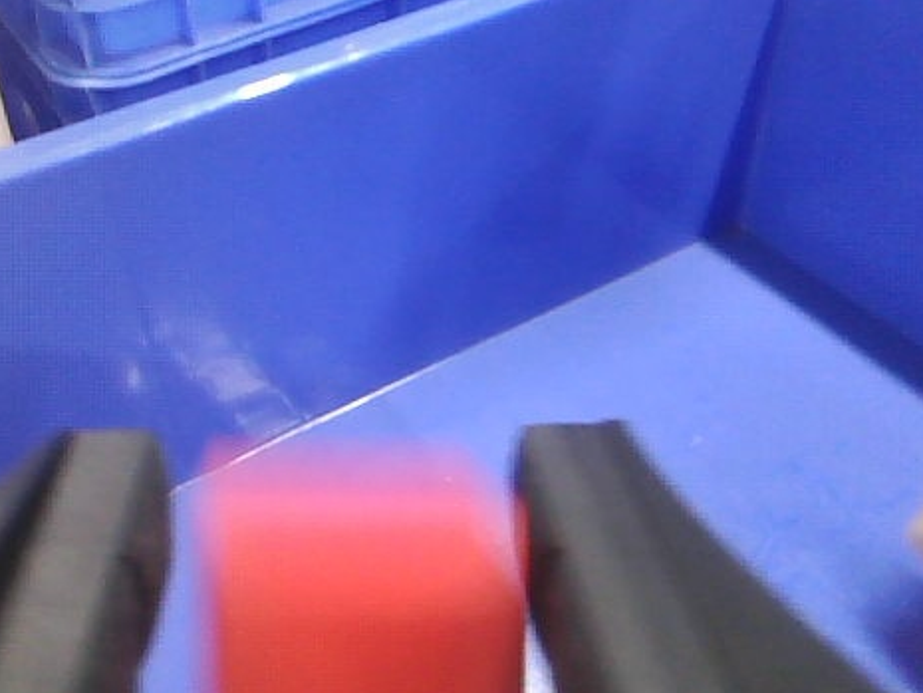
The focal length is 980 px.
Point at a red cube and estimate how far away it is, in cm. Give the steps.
Pixel: (356, 604)
Endpoints: (211, 614), (523, 614)
Span in pixels = 523 − 211 = 312 px
Physical span ≈ 3.2 cm
Depth = focal length × physical span ÷ span in pixels = 980 × 3.2 ÷ 312 = 10.1 cm
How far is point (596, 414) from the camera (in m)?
0.433
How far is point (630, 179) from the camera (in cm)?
46.6
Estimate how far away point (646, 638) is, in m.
0.076
